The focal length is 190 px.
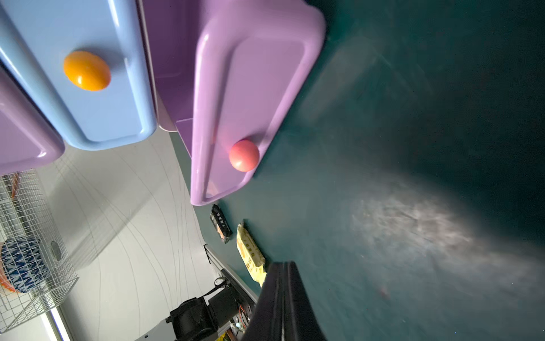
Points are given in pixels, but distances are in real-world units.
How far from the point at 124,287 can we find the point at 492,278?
0.823 meters

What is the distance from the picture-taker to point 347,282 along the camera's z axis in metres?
0.151

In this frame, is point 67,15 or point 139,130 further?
point 139,130

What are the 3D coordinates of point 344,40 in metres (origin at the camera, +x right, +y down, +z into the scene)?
(0.038, -0.064, 0.102)

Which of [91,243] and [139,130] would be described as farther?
[91,243]

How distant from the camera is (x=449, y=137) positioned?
80 mm

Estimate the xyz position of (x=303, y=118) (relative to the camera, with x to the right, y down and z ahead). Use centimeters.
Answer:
(2.2, -3.4, 14.0)

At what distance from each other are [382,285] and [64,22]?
0.747 feet

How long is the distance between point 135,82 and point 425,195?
7.32 inches

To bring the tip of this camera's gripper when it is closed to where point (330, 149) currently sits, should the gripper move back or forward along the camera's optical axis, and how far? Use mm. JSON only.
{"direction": "forward", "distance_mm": 34}

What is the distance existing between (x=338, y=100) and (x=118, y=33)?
5.13 inches

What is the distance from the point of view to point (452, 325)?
0.099 metres

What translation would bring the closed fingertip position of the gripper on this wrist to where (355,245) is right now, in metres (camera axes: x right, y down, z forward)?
(0.053, -0.001, 0.039)

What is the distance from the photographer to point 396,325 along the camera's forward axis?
126 mm

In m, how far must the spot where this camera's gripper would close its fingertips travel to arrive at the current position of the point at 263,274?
0.184

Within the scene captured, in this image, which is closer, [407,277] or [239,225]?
[407,277]

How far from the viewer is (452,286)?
0.094 meters

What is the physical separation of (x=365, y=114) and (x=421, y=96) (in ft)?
0.083

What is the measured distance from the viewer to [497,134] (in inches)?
2.75

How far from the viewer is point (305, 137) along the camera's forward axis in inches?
5.66

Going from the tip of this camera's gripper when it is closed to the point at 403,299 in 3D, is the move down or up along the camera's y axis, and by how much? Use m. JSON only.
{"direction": "down", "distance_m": 0.024}

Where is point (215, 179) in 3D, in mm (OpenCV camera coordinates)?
(-53, 9, 175)

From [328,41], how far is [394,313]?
0.164m

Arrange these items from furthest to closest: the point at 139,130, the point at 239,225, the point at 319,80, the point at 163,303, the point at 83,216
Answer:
the point at 163,303 > the point at 83,216 > the point at 239,225 > the point at 139,130 > the point at 319,80

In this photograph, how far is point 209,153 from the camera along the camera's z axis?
0.444 ft

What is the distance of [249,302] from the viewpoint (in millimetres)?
386

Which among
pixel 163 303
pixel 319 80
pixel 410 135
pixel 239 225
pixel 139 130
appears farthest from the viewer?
pixel 163 303
